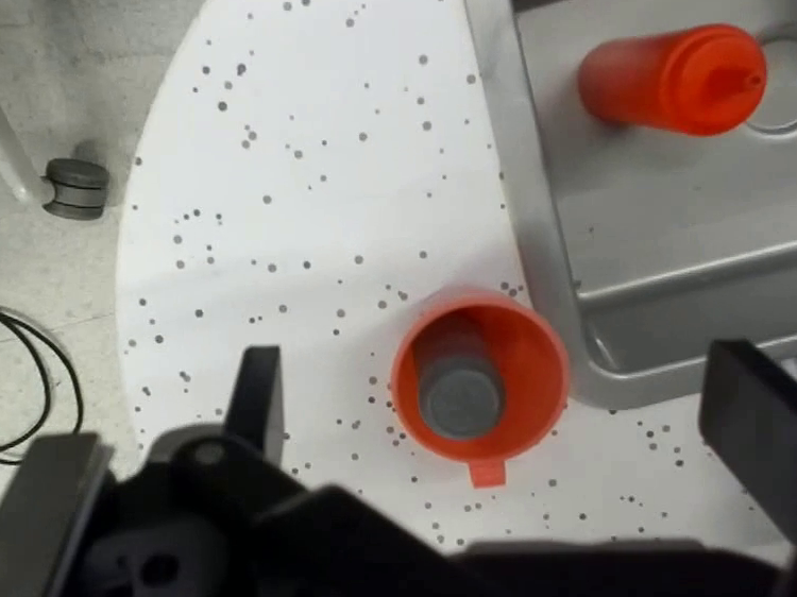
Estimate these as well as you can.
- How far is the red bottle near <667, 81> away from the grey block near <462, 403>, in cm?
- about 11.4 cm
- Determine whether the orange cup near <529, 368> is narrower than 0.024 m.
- no
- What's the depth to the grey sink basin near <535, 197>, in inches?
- about 10.2 in
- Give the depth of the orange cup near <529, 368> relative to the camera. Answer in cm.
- about 24.3 cm
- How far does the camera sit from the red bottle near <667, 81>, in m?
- about 0.233 m
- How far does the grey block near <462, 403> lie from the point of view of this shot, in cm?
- about 22.7 cm
